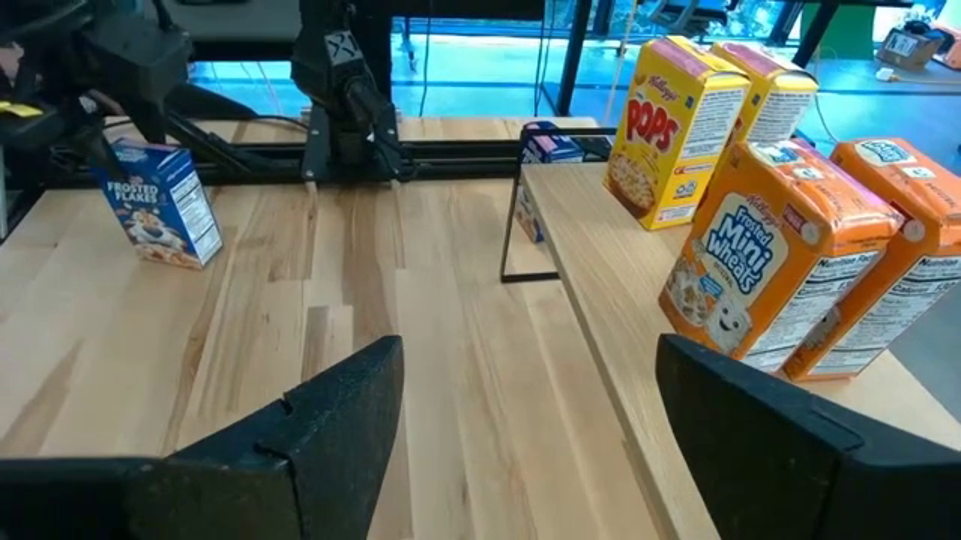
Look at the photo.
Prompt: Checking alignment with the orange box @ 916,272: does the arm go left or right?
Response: right

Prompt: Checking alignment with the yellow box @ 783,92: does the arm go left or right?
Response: right

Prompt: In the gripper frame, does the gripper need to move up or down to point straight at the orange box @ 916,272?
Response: down

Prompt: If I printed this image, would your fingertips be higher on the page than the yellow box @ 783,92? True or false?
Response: false

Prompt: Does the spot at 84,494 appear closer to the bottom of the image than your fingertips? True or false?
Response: true

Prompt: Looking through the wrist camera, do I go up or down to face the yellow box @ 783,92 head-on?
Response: up

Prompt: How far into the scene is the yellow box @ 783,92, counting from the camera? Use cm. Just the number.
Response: 32.0

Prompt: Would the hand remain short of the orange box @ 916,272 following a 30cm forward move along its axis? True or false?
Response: false

